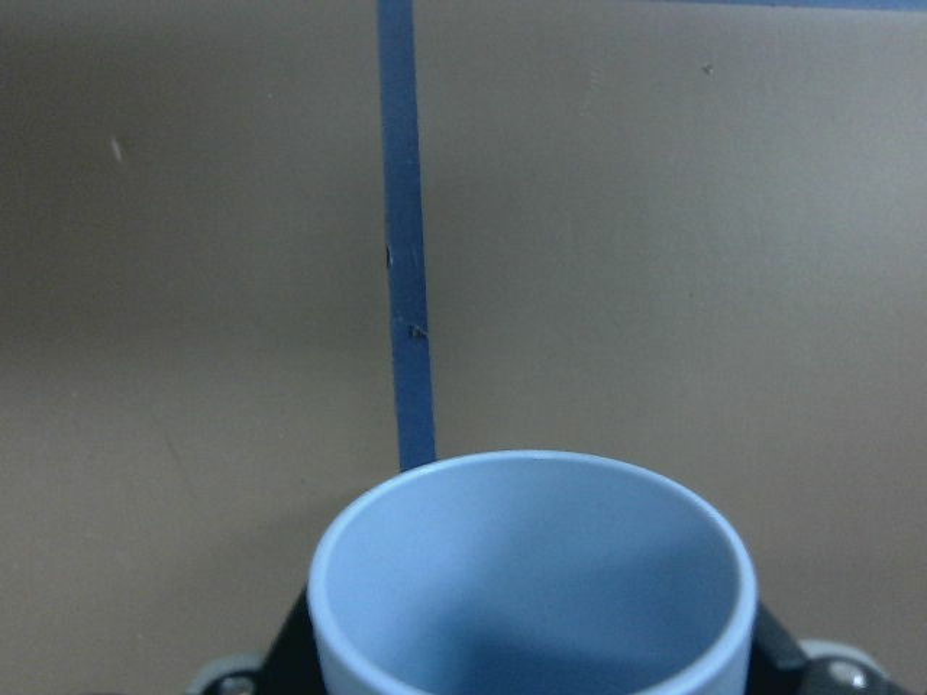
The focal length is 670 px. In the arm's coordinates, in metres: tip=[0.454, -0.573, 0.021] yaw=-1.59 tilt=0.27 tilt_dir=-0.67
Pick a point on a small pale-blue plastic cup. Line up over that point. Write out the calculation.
Small pale-blue plastic cup: at (503, 572)
Spot straight below the gripper: (516, 589)
Error right in the picture ≈ -0.006 m
Error up in the picture ≈ 0.009 m
Picture right, in the arm's axes = (cos(yaw), sin(yaw)) = (cos(-1.59), sin(-1.59)) = (-0.019, -1.000)
Picture up, in the arm's axes = (-sin(yaw), cos(yaw)) = (1.000, -0.019)
Move = error right · picture right + error up · picture up = -0.006 · (-0.019, -1.000) + 0.009 · (1.000, -0.019) = (0.009, 0.006) m
Goal = tip + move = (0.454, -0.573) + (0.009, 0.006) = (0.463, -0.567) m
Length of the move = √(0.009² + 0.006²) = 0.011 m
Already lined up (within 0.02 m)? 0.011 < 0.02, so yes
